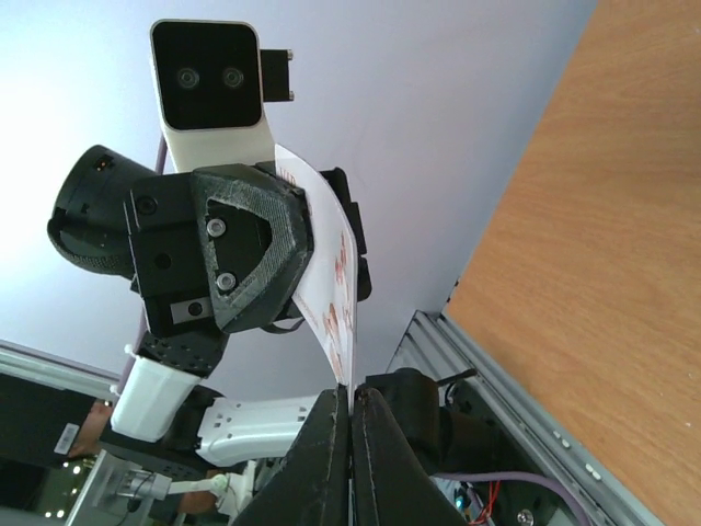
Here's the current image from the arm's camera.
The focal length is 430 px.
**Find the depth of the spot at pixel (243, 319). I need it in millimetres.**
158 mm

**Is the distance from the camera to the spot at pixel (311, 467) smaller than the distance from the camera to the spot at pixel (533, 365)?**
yes

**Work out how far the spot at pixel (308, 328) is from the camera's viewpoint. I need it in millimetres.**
752 mm

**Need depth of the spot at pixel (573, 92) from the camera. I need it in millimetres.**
568 mm

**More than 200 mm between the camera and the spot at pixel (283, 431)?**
yes

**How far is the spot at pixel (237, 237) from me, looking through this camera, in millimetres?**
166 mm

